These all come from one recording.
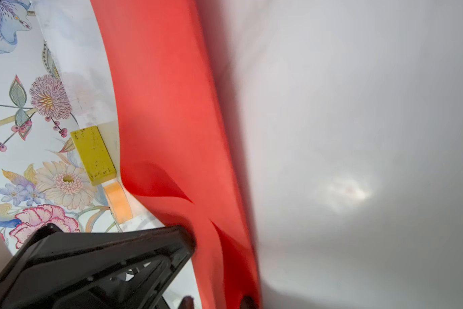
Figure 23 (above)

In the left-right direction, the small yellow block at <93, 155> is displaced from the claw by 14.1 centimeters left.
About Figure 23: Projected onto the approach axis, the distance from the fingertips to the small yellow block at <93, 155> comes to 19.0 centimeters.
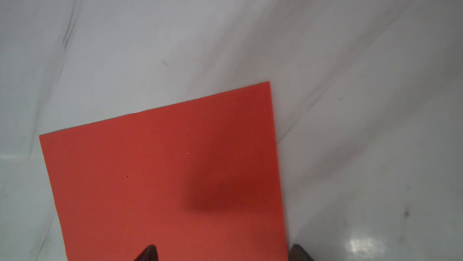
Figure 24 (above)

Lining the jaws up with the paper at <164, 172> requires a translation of 3.5 centimeters left and 2.4 centimeters up.
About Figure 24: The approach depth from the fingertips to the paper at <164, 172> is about 3.8 centimeters.
